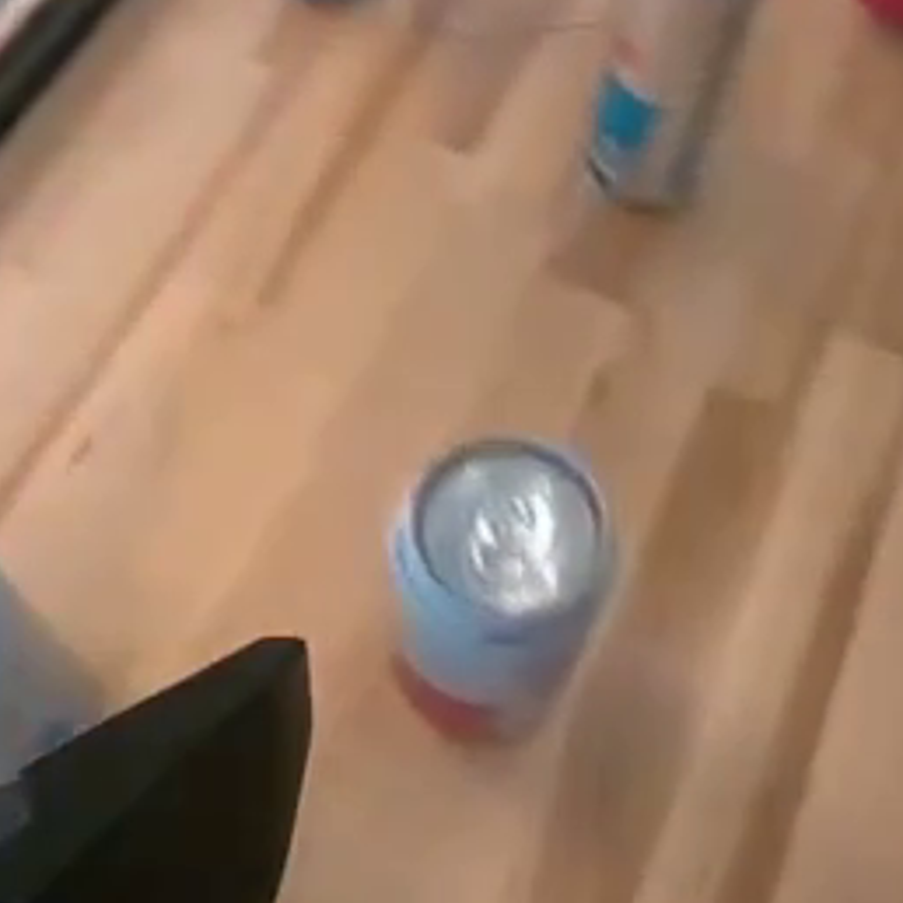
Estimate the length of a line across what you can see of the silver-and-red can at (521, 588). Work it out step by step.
True size ~ 5.9 cm
Endpoints: (393, 588), (610, 588)
Size in the image = 610 - 393 = 217 px
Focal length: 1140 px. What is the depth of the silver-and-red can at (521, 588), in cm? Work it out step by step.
Depth = focal length * true size / size in the image = 1140 * 5.9 / 217 = 31.0 cm
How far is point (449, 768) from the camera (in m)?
0.40
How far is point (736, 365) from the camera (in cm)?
48.1
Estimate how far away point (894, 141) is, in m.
0.54
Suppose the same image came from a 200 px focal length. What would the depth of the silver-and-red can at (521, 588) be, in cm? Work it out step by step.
Depth = focal length * true size / size in the image = 200 * 5.9 / 217 = 5.4 cm
